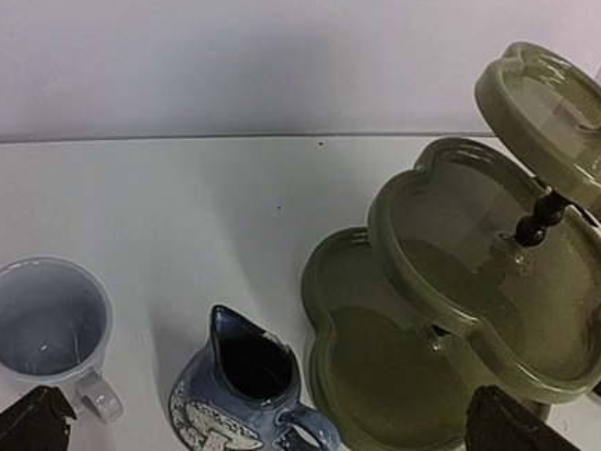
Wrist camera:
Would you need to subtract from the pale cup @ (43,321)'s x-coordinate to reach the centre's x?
no
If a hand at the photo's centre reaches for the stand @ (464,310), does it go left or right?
right
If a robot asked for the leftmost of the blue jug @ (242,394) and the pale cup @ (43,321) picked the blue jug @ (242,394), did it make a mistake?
yes
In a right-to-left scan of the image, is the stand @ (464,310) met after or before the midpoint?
before
